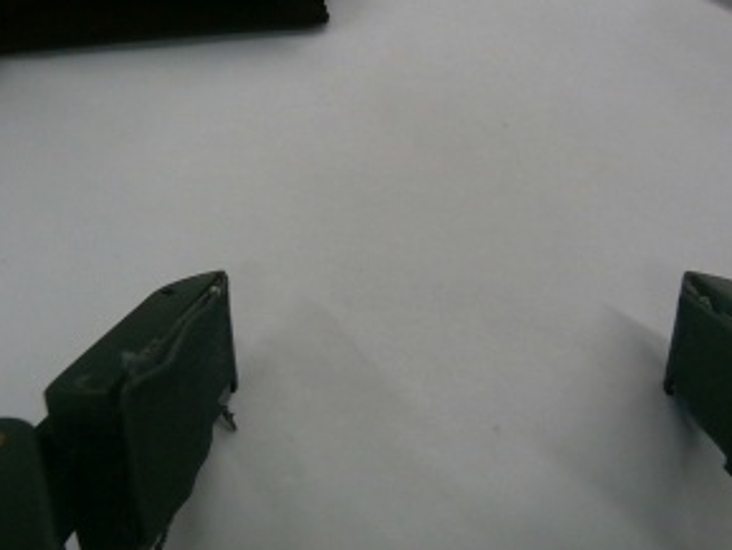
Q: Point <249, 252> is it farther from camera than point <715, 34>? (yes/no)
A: no
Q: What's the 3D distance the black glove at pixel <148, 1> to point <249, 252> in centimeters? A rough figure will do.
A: about 8 centimetres
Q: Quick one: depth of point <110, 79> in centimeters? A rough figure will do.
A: about 15 centimetres
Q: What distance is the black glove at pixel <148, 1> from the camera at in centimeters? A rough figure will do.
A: about 15 centimetres
